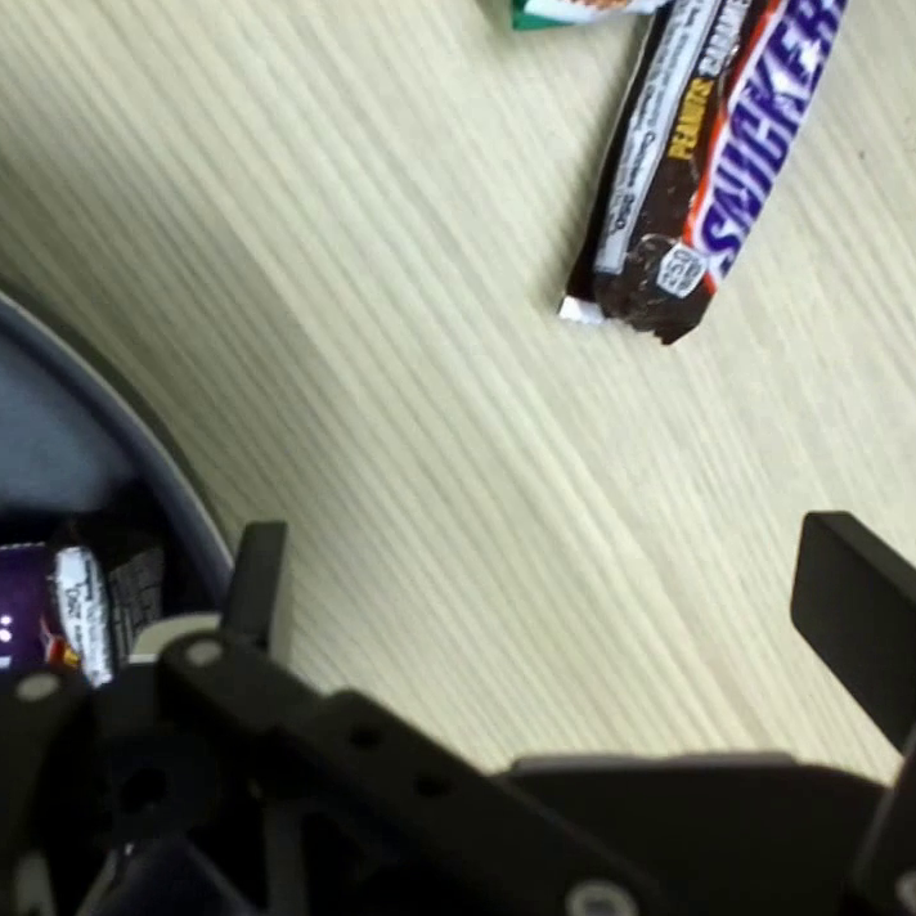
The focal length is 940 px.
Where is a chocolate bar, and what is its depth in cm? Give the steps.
Pixel: (733, 57)
Edges: (616, 126), (772, 179)
Size in the image = sqrt((772 - 616)^2 + (179 - 126)^2) = 165 px
Actual size ≈ 3.9 cm
Distance = focal length * actual size / size in the image = 940 * 3.9 / 165 = 22.2 cm
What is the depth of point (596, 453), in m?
0.27
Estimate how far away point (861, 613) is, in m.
0.14
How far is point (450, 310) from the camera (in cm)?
25.0
